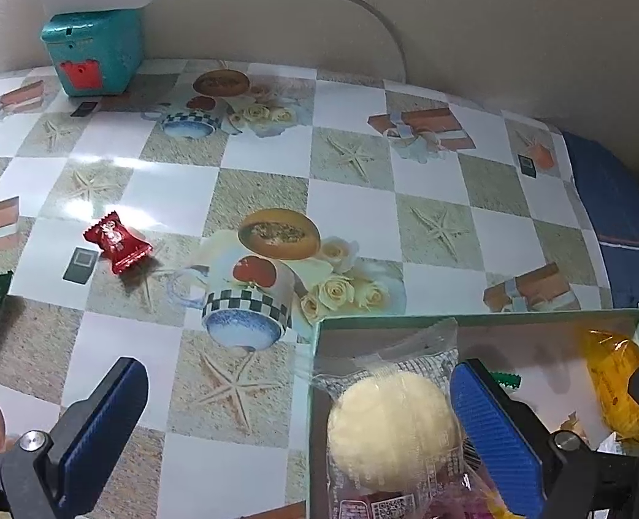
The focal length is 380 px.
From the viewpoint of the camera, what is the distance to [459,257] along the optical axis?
10.23 inches

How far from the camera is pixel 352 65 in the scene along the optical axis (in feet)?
1.134

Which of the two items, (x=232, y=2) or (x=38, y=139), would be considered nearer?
(x=38, y=139)

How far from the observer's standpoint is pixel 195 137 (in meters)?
0.279

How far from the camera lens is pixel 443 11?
289mm

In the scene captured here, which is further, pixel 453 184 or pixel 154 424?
pixel 453 184

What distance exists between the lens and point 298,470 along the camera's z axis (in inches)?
6.99

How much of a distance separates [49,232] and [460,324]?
0.919ft

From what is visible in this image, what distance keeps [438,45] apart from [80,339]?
0.396 m

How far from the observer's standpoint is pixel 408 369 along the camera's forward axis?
0.535 ft

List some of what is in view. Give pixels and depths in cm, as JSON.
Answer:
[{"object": "red candy", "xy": [116, 242], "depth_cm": 20.5}, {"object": "box", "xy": [484, 322], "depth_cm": 21.4}, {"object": "tablecloth", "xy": [151, 178], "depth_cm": 25.2}]

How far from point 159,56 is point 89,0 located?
120 millimetres

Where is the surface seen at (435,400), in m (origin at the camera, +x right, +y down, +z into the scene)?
(0.050, 0.061, 0.149)

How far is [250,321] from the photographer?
8.43 inches

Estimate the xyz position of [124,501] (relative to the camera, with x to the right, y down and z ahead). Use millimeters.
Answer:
(-101, 129, 150)

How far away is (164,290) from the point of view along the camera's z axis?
0.701 feet

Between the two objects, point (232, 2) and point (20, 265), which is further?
point (232, 2)

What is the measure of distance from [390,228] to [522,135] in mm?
211
